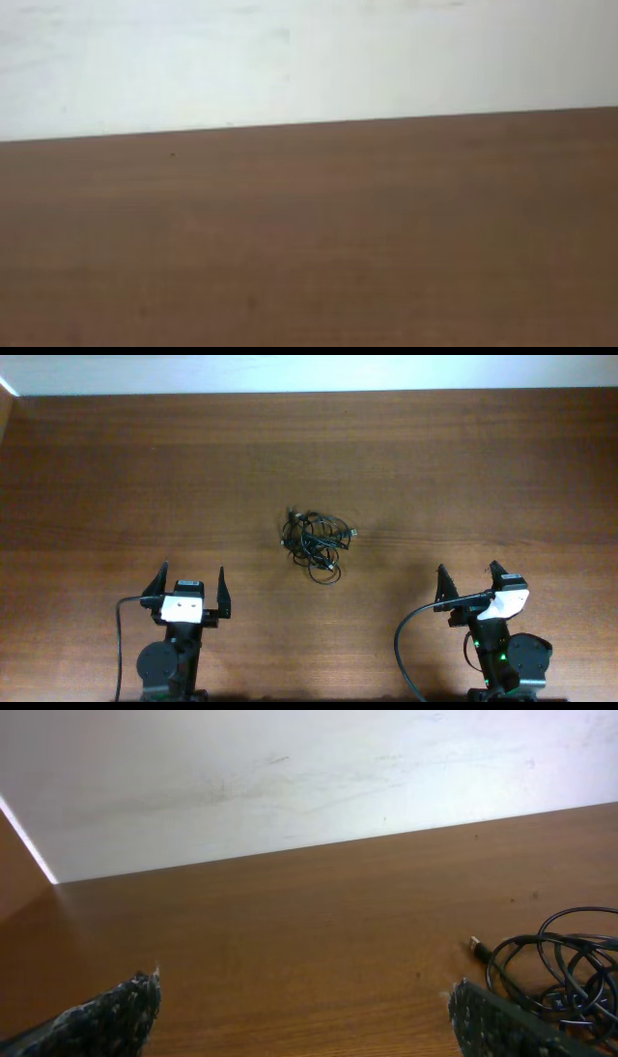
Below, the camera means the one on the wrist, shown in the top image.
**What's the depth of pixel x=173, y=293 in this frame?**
As far as I can tell, pixel x=173, y=293 is 15 inches from the camera.

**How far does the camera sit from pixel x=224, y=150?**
Seen from the camera, pixel x=224, y=150 lies at a depth of 23 inches.

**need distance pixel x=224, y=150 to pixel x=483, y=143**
The segment joining pixel x=224, y=150 and pixel x=483, y=143 has a length of 10 inches.

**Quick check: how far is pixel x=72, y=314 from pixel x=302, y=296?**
The actual distance between pixel x=72, y=314 and pixel x=302, y=296 is close to 6 inches.

